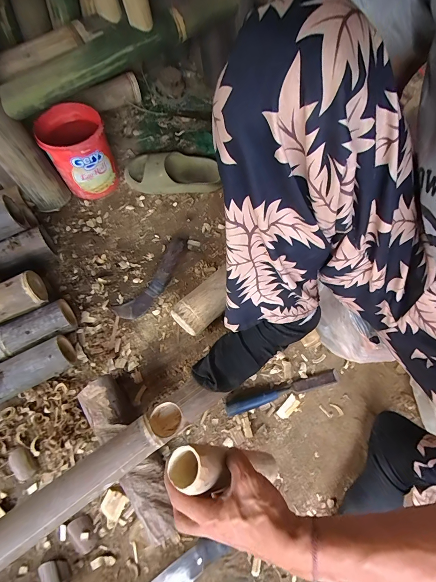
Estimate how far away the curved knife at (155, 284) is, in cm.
65.4
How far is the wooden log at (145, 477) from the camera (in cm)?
50.8
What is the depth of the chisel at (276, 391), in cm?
56.5
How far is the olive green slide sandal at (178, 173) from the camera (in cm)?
75.4
